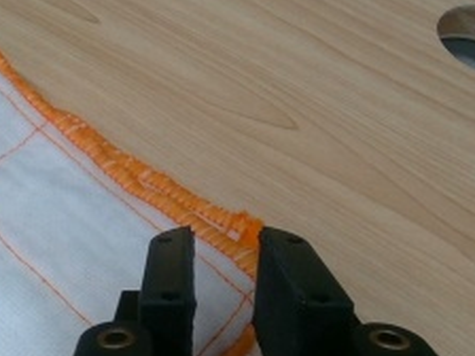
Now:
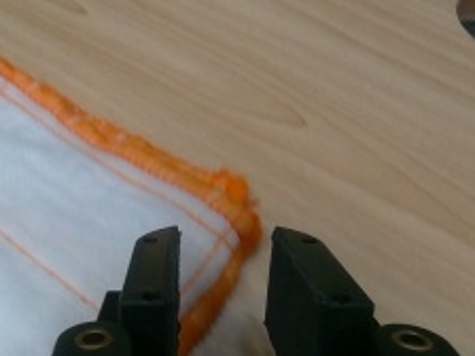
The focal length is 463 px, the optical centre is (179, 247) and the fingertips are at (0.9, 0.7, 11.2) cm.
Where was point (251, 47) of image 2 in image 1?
[249, 57]
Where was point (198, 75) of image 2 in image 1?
[200, 81]
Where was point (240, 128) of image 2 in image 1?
[238, 130]
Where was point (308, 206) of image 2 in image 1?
[297, 201]
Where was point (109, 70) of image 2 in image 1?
[119, 75]
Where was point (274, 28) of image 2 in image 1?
[271, 40]
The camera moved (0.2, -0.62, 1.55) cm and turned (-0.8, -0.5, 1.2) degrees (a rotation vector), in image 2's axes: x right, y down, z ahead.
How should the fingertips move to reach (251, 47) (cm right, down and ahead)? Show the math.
In image 1: (249, 57)
Lens distortion: small
Corrected for the turn = (249, 57) rotated by (0.8, 0.5, -1.2) degrees = (249, 48)
Parallax in x = 249 − 251 = -2 px, too small to triangulate
Depth ≈ 17.4 cm
Right of the camera = (x − centre x) × depth / focal length = (251 − 179) × 17.4 / 463 = 2.7 cm
Down from the camera = (y − centre y) × depth / focal length = (47 − 247) × 17.4 / 463 = -7.5 cm
From the fingertips = (right, down, depth) − fingertips = (2.7, -7.5, 17.4) − (0.9, 0.7, 11.2) = (1.8, -8.2, 6.2) cm
If I closed now, would that point be between the fingertips? no
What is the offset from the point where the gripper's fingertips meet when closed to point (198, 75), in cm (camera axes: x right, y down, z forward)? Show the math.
In image 1: (200, 81)
Lens distortion: small
Corrected for the turn = (200, 81) rotated by (0.8, 0.5, -1.2) degrees = (201, 73)
Parallax in x = 201 − 198 = 3 px, too small to triangulate
Depth ≈ 16.6 cm
Right of the camera = (x − centre x) × depth / focal length = (198 − 179) × 16.6 / 463 = 0.7 cm
Down from the camera = (y − centre y) × depth / focal length = (75 − 247) × 16.6 / 463 = -6.2 cm
From the fingertips = (right, down, depth) − fingertips = (0.7, -6.2, 16.6) − (0.9, 0.7, 11.2) = (-0.2, -6.9, 5.4) cm
If I closed now, would that point be between the fingertips? no
